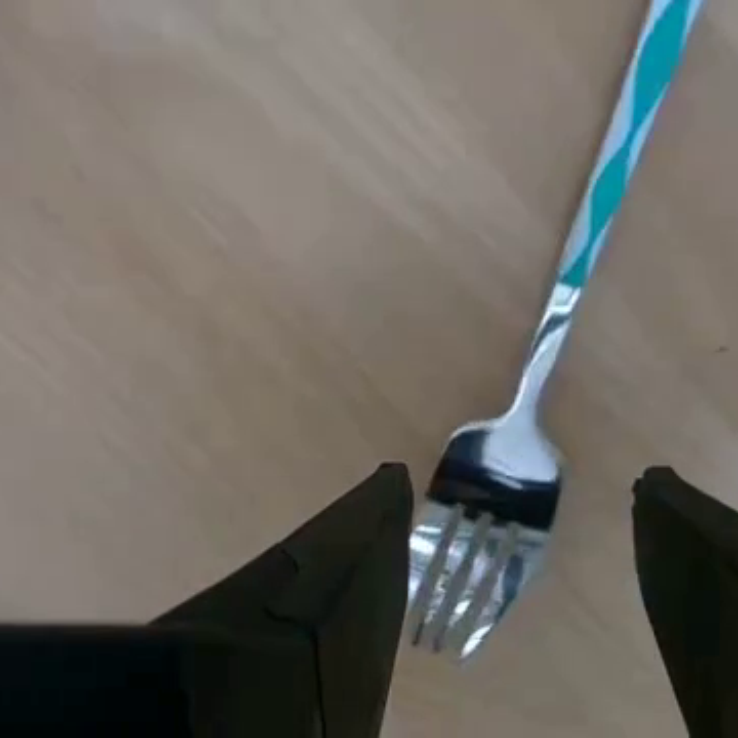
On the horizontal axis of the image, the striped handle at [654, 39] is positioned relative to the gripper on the right.
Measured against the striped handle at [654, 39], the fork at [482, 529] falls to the left in the image.
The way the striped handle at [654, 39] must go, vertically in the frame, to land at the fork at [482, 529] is down.
